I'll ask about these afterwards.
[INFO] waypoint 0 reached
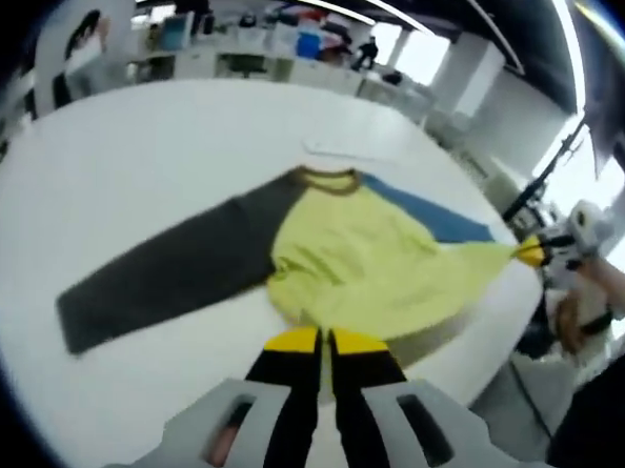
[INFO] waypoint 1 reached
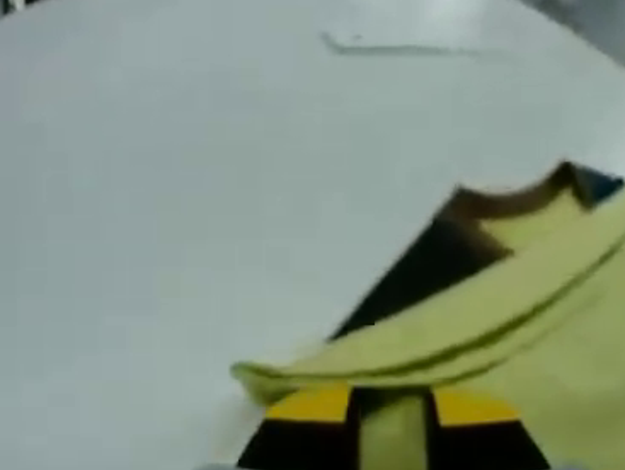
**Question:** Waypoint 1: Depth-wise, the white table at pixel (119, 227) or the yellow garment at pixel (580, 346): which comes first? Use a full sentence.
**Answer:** Between the yellow garment at pixel (580, 346) and the white table at pixel (119, 227), the nearer to the camera turns out to be the yellow garment.

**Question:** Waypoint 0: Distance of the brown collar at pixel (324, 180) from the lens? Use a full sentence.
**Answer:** The camera sees the brown collar at pixel (324, 180) at a depth of 415 mm.

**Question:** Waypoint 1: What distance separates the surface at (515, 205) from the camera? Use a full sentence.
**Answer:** Measured from the camera, the surface at (515, 205) is 191 mm away.

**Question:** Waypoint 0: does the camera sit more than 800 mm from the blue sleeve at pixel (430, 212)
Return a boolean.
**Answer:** False

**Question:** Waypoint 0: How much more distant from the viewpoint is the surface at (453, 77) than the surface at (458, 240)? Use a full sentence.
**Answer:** The camera's distance to the surface at (453, 77) is greater than its distance to the surface at (458, 240) by 2431 mm.

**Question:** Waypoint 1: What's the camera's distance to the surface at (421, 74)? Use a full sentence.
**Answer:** The surface at (421, 74) is at a depth of 298 mm.

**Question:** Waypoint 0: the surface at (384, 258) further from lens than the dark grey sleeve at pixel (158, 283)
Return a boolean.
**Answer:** True

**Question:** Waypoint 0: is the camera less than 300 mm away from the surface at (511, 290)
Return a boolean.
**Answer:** False

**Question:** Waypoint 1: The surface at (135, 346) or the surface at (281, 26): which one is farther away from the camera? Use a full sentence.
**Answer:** Out of the surface at (135, 346) and the surface at (281, 26), the one further from the camera is the surface at (281, 26).

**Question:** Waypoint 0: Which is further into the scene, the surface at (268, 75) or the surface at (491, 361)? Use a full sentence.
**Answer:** Given the surface at (268, 75) and the surface at (491, 361), the farther one from the lens is the surface at (268, 75).

